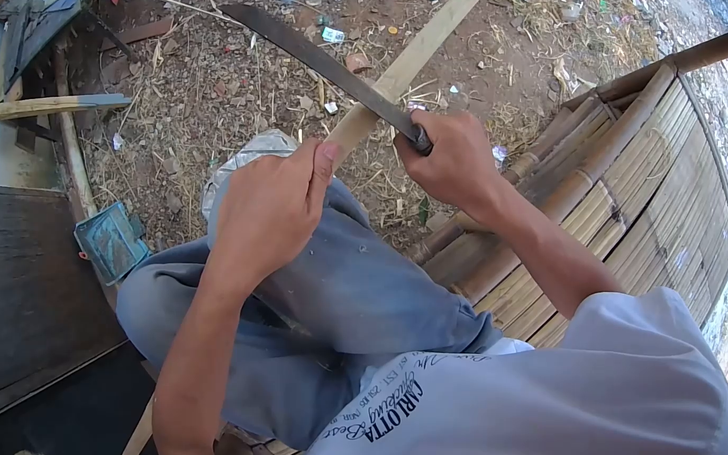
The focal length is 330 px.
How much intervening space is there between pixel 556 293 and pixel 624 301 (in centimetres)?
8.1

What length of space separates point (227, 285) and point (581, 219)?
2.080 feet

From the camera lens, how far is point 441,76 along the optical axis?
1174 mm

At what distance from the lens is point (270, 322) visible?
0.397m

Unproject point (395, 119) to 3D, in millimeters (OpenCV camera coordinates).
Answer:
(25, -87, 250)

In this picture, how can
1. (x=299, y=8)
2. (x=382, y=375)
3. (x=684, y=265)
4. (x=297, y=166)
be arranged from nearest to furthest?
(x=297, y=166) < (x=382, y=375) < (x=684, y=265) < (x=299, y=8)

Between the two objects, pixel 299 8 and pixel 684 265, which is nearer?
pixel 684 265

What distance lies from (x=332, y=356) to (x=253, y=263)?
21.8 cm

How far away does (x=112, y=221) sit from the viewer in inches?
43.21

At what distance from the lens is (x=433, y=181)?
0.916 feet

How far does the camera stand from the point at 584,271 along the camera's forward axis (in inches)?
10.97

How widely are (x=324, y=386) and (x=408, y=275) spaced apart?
0.172 metres

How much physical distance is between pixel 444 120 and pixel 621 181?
0.579 m

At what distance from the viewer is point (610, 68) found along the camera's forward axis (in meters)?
1.155

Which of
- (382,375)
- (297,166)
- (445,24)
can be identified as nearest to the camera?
(297,166)

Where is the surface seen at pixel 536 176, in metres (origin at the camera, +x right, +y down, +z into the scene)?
(0.556, -0.155, 0.936)

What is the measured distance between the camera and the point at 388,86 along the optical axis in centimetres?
25.1

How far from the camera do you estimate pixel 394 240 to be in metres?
1.174

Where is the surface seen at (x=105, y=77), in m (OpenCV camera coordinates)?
(-1.313, -0.695, 1.107)

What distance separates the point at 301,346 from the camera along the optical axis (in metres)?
0.367

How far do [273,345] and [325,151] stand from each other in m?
0.229

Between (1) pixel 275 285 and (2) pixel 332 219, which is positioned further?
(2) pixel 332 219

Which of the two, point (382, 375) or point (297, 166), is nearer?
point (297, 166)
